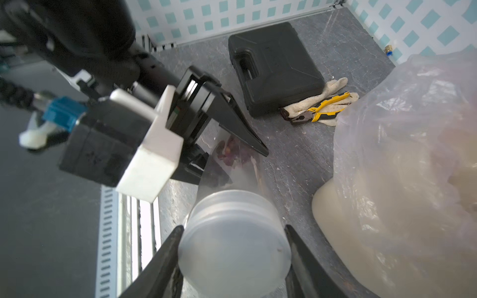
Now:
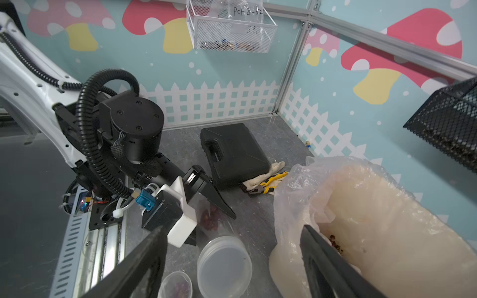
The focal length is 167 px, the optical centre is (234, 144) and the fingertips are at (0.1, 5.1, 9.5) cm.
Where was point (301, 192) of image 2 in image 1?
[414, 117]
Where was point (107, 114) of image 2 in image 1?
out of view
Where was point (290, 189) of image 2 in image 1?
[383, 112]
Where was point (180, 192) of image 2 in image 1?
[160, 107]
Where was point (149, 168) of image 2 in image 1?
[118, 72]
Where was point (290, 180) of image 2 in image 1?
[383, 97]
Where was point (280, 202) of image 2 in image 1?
[347, 134]
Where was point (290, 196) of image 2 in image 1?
[382, 124]
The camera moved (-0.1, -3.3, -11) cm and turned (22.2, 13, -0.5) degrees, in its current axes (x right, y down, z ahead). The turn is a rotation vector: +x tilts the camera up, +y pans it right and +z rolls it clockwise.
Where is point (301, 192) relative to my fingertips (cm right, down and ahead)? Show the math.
Match in image 1: (414, 117)
Lens distortion: small
Corrected for the turn = (414, 117) rotated by (-22.2, -13, 0.5) degrees = (349, 183)
Disparity in x = 349 - 301 = 48 px
Pixels from centre = 349 - 234 = 115 px
Depth = (focal length * move right - pixels from centre * move ahead) / disparity = (167 * (-0.1) - 115 * (-11)) / 48 = (-16.7 - (-1265)) / 48 = 1248.3 / 48 = 26.0 cm
Right of the camera ≈ 10.5 cm
Down from the camera ≈ 7.0 cm
Offset = (right, down, depth) - fingertips = (10.5, 7.0, 26.0) - (0.1, 5.1, 9.5) = (10.4, 1.9, 16.5) cm
Would the fingertips close on that exact spot? no
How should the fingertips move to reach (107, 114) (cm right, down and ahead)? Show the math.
Match in image 1: out of view, so can't triangulate
Estimated depth ≈ 19.3 cm
Right of the camera ≈ -14.7 cm
Down from the camera ≈ -3.2 cm
Offset = (right, down, depth) - fingertips = (-14.7, -3.2, 19.3) - (0.1, 5.1, 9.5) = (-14.8, -8.3, 9.8) cm
Would the fingertips close on that exact spot? no
